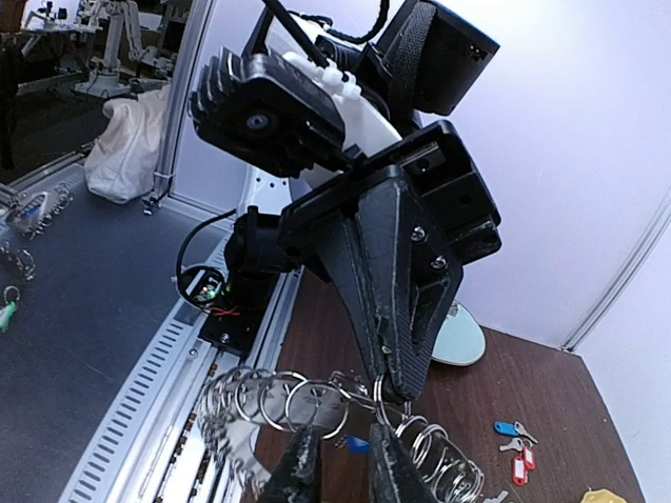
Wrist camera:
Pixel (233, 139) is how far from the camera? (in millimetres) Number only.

117

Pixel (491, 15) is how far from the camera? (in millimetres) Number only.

455

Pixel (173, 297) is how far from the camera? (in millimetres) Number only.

461

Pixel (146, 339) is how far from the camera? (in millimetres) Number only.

388

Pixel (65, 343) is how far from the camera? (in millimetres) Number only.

328

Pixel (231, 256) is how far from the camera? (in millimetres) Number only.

427

